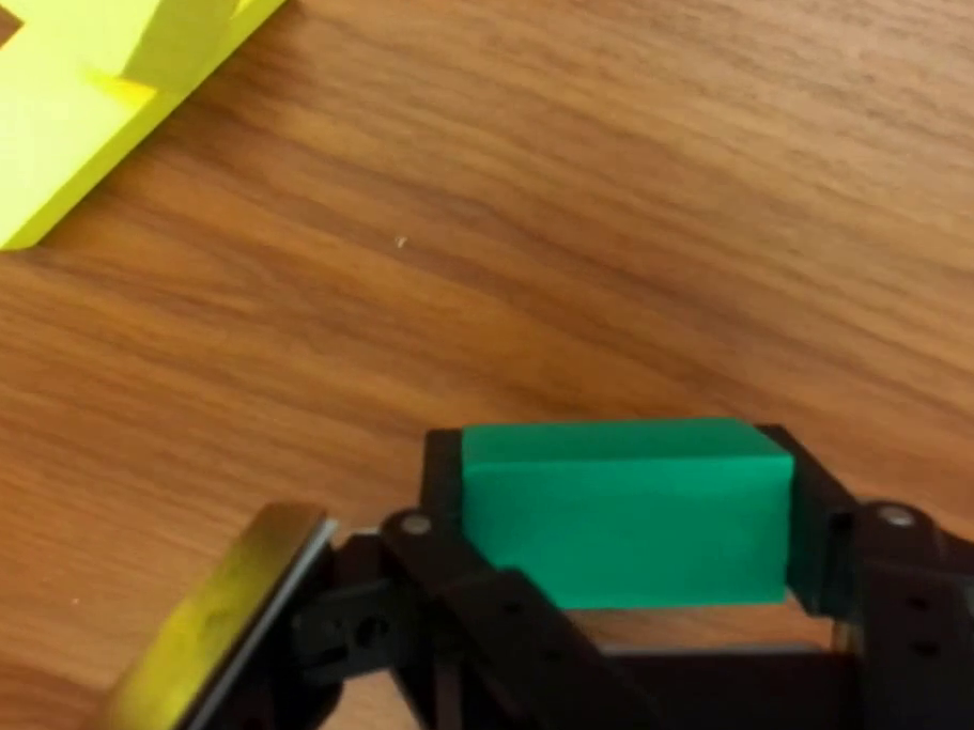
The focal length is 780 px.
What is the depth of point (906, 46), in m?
0.167
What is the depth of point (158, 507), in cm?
20.6
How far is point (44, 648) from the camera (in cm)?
21.9
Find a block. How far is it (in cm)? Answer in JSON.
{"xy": [630, 524], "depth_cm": 14.2}
